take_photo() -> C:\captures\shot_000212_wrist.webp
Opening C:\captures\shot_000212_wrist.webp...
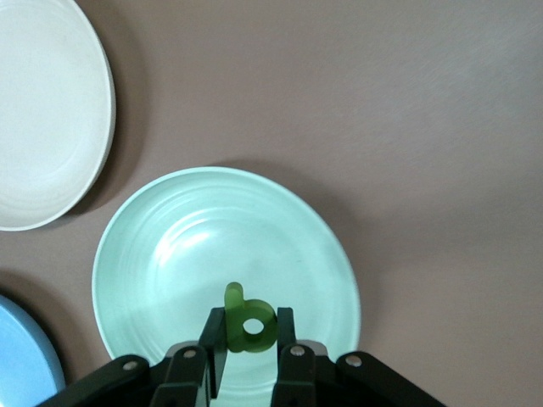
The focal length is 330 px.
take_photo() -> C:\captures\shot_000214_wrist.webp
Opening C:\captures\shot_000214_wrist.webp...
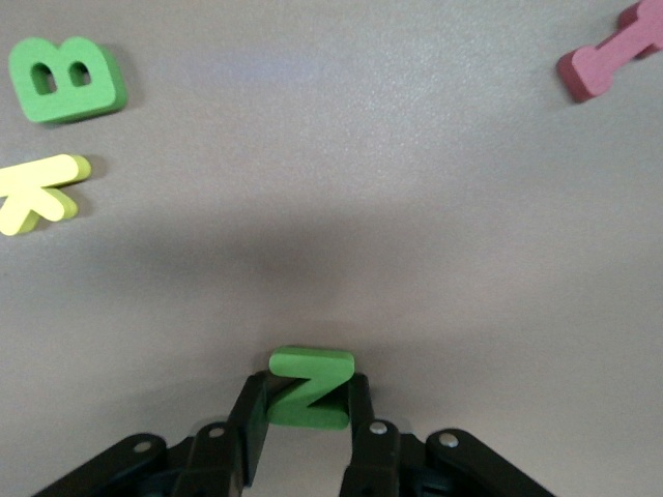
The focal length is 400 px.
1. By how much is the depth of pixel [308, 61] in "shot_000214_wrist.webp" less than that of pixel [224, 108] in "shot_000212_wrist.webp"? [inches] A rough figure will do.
4
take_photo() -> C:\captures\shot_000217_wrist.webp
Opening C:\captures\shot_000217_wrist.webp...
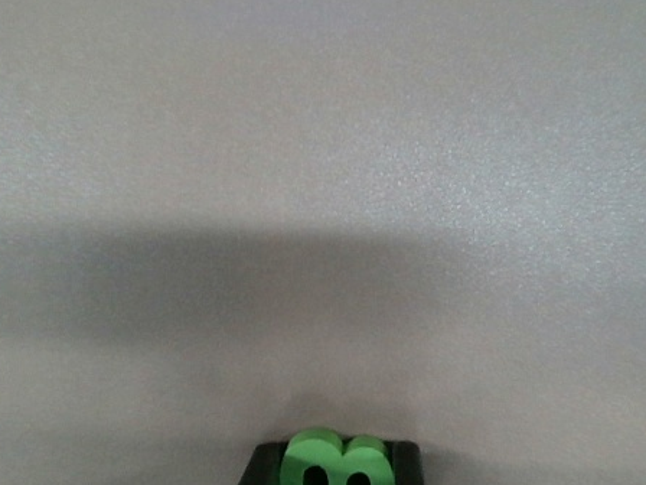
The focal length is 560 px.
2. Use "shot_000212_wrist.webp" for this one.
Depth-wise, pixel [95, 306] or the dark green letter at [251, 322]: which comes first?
dark green letter at [251, 322]
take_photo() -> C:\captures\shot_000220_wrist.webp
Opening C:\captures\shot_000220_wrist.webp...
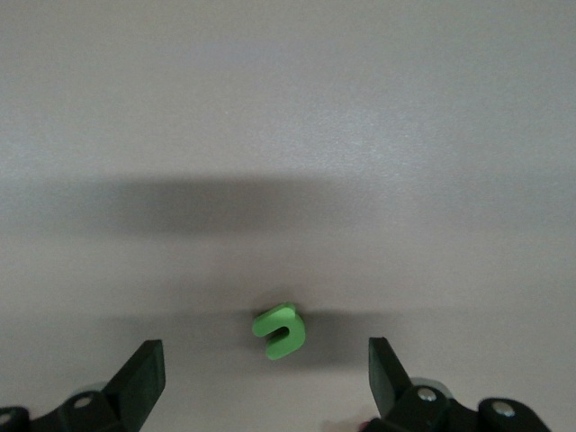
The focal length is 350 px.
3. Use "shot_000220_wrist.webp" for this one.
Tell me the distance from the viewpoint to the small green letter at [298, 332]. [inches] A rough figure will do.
7
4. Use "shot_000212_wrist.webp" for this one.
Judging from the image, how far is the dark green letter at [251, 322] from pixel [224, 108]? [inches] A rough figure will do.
6
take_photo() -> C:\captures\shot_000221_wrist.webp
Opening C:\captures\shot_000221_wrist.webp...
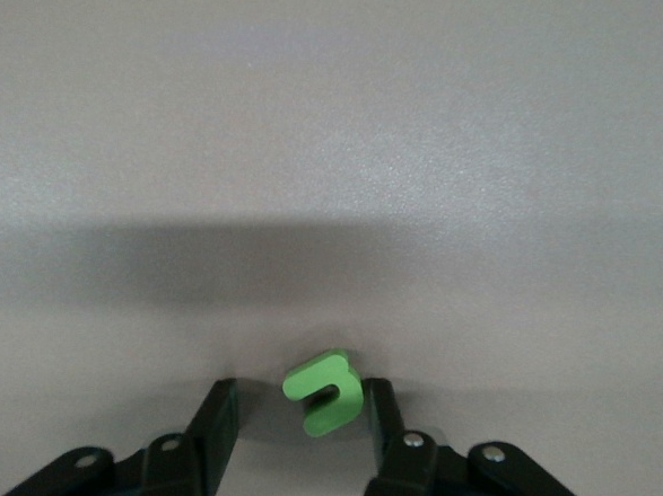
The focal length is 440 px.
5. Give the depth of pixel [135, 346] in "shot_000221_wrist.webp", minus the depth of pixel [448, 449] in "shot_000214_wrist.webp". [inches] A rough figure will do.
2
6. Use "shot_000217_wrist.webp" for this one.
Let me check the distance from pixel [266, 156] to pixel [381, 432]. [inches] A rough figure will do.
3
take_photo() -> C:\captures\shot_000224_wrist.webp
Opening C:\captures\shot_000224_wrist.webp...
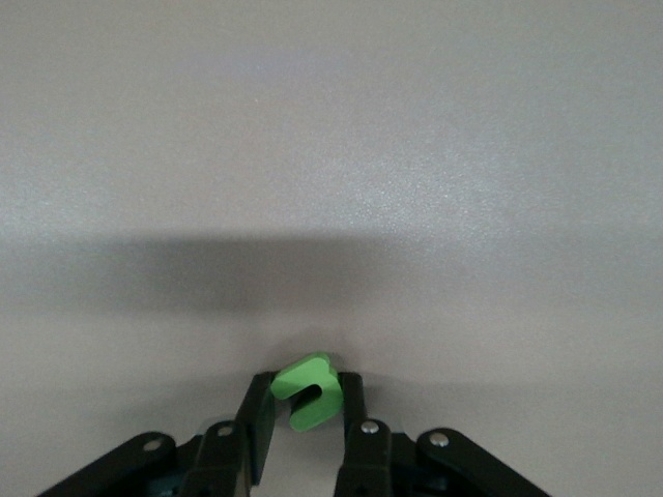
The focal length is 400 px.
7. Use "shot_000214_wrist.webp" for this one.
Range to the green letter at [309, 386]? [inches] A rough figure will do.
6
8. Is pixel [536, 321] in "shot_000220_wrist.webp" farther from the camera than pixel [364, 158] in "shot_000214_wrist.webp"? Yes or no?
yes
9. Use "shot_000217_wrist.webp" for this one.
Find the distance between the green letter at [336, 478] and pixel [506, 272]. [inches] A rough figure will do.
3
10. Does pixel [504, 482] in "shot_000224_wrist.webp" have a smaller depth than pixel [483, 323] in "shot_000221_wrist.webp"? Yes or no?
yes
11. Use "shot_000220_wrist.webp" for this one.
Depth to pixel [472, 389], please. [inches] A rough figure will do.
7
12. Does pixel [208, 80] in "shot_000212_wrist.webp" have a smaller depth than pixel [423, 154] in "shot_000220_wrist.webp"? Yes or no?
no
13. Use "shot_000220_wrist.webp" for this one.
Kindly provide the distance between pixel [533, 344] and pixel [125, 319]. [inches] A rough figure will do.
9
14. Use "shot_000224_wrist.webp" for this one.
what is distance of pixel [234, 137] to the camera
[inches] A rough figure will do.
6
